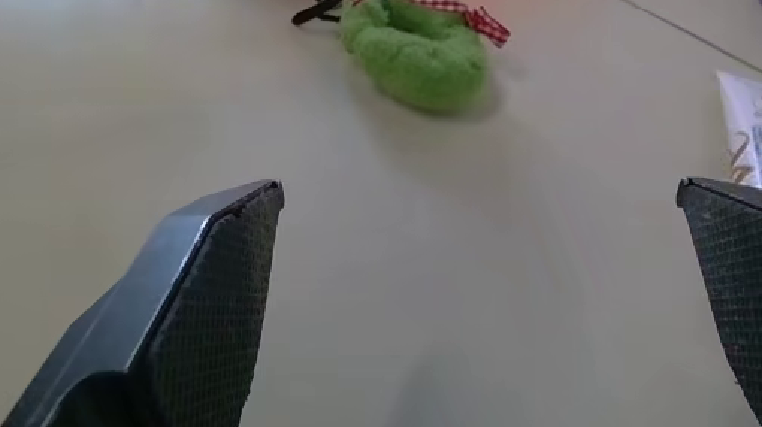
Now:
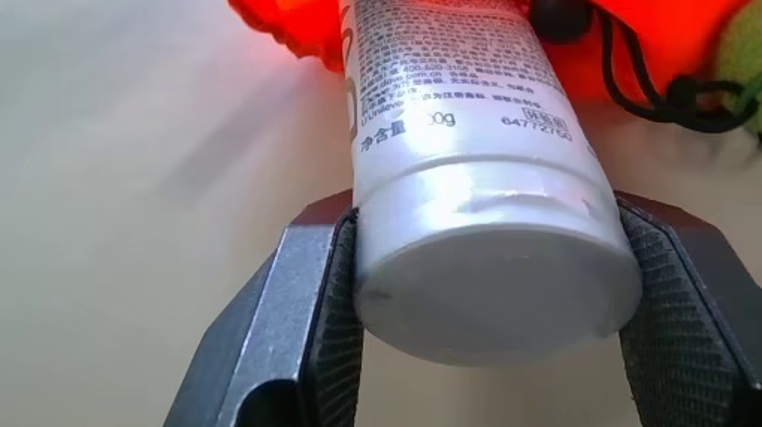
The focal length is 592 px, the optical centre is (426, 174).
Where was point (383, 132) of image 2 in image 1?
out of view
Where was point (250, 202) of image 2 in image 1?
out of view
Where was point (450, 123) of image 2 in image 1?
out of view
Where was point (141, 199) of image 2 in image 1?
out of view
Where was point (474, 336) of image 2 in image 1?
out of view
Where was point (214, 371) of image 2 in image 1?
on the gripper
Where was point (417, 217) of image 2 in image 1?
out of view
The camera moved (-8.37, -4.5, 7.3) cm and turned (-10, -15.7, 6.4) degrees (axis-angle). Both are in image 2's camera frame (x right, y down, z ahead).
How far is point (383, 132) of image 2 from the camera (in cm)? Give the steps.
In image 1: out of view, so can't triangulate
Estimated depth ≈ 9.4 cm
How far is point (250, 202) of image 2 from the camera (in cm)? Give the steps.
In image 1: out of view, so can't triangulate
Estimated depth ≈ 15.8 cm
